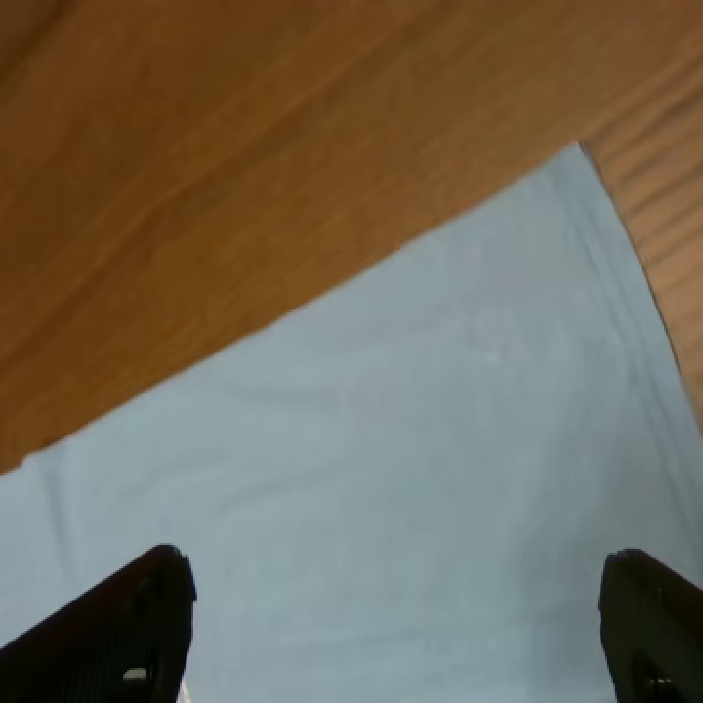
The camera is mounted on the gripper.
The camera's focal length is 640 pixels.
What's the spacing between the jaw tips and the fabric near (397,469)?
169mm
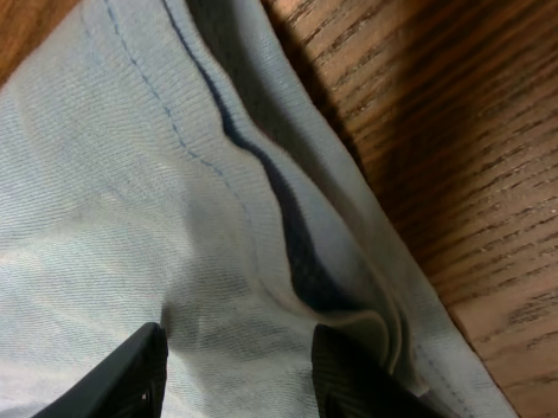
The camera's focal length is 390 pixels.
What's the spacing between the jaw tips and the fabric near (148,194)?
43mm
